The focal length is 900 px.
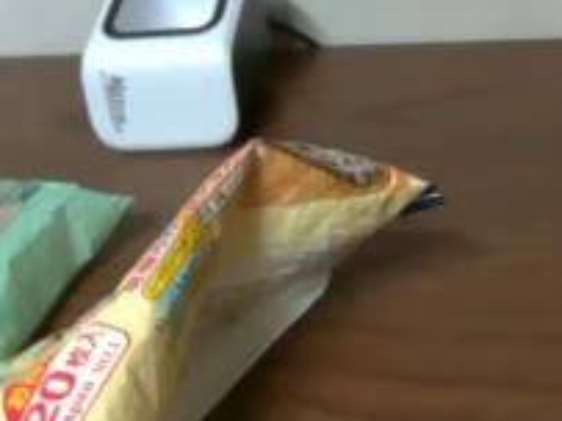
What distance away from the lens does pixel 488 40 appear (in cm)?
60.2

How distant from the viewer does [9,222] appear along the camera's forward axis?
1.380 ft

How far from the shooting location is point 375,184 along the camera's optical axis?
34.7cm

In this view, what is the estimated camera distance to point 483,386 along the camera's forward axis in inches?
13.09

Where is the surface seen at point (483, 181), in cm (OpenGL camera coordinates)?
(10.4, 1.5, -45.2)

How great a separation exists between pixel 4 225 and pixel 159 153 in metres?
0.139

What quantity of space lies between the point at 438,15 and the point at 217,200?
34.5 cm

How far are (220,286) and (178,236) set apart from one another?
0.113ft

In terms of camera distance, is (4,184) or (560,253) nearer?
(560,253)

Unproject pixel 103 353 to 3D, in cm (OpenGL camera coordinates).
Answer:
(-4.9, -4.1, -27.3)

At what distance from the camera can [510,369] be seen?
336mm

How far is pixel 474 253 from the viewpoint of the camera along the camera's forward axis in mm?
403

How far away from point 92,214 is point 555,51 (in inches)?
12.19

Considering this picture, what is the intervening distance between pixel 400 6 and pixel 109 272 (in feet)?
0.933

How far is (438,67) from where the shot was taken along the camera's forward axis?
0.575 meters

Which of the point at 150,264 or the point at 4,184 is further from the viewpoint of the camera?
the point at 4,184

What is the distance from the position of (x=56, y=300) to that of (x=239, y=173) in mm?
140

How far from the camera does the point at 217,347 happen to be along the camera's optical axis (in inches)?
15.13

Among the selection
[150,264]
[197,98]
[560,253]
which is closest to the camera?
[150,264]

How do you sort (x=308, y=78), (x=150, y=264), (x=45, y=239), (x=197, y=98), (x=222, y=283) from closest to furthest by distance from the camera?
(x=150, y=264) → (x=222, y=283) → (x=45, y=239) → (x=197, y=98) → (x=308, y=78)

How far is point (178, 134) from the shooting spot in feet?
1.748

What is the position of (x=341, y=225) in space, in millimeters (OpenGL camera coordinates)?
(25, -6, -353)
